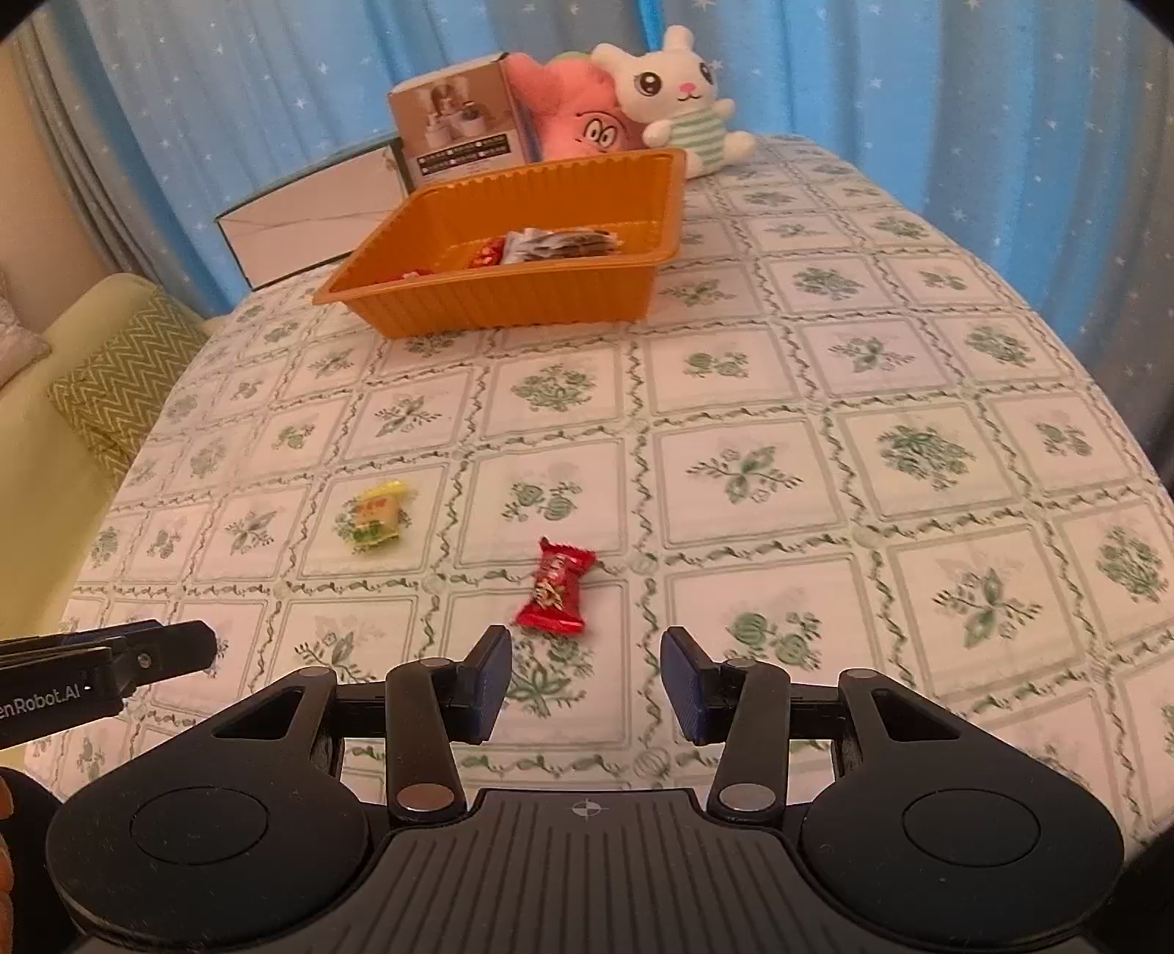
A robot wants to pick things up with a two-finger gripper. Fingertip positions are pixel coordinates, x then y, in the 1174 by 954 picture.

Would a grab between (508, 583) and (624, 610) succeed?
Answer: Yes

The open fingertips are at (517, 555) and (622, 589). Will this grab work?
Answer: Yes

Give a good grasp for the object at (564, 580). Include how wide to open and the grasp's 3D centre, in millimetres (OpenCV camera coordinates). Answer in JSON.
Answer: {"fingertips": [[517, 585], [613, 605]], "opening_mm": 46, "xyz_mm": [-10, 38, 235]}

